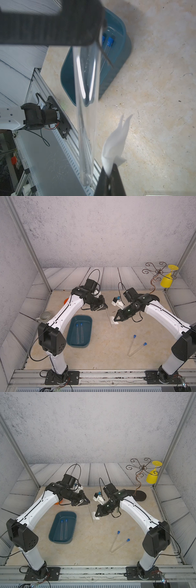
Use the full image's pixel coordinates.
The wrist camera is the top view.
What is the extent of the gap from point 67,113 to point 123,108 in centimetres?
25.6

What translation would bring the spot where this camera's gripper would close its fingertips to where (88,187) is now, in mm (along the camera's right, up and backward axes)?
(-42, -246, -294)

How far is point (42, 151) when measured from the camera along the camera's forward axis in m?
0.590

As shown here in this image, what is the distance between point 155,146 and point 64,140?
1.203 feet

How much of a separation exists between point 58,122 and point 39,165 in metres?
0.319

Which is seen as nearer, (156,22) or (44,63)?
(156,22)

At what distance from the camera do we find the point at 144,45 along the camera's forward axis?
27.5cm

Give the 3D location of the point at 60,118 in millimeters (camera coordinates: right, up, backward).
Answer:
(-154, -83, -483)

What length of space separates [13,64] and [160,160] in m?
0.689

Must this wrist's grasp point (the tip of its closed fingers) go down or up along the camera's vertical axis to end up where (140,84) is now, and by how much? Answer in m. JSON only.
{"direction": "up", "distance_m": 0.089}

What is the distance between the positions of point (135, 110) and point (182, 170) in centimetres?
16.3

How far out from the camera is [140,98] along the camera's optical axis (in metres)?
0.278

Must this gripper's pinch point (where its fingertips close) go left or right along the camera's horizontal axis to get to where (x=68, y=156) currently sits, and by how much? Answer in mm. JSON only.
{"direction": "left", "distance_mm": 130}

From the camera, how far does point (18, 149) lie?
0.793 meters

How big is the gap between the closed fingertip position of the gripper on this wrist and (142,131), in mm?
212

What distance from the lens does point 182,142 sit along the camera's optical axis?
216 millimetres

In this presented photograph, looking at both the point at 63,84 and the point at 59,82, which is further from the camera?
the point at 59,82

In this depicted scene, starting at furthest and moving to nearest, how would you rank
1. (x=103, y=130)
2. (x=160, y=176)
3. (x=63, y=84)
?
1. (x=63, y=84)
2. (x=103, y=130)
3. (x=160, y=176)

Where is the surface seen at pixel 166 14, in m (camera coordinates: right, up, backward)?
(0.157, 0.179, -0.245)

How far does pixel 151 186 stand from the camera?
25.5 cm

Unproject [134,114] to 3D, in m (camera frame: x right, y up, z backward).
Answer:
(0.101, -0.043, -0.288)

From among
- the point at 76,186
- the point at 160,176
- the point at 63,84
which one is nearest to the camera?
the point at 160,176

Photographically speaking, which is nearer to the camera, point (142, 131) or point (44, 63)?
point (142, 131)

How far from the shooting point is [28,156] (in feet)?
2.289

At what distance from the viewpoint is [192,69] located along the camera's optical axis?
0.210 metres

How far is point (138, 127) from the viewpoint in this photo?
0.280m

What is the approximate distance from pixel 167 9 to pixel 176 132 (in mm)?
262
